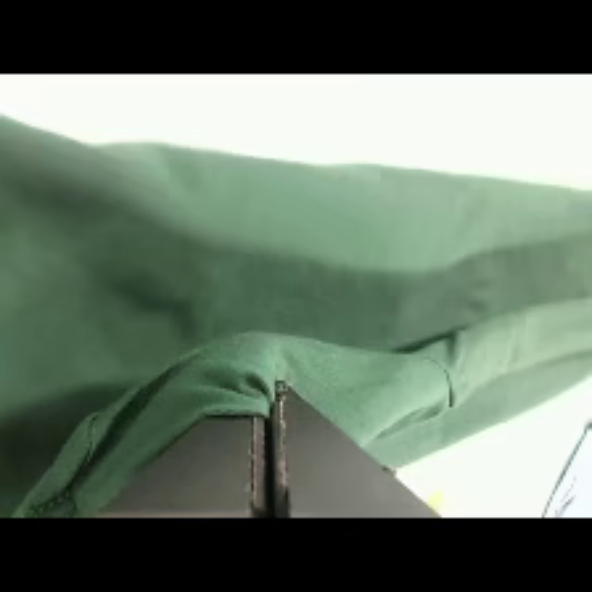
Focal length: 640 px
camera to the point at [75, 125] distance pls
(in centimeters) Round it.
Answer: roughly 19 cm
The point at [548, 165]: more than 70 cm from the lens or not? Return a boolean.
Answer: false
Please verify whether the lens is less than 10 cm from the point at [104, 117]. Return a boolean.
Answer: false
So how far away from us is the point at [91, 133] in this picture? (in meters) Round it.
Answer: roughly 0.20 m
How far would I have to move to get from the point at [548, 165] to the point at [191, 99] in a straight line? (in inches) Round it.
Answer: roughly 11 in
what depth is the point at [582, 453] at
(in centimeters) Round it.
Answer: roughly 74 cm
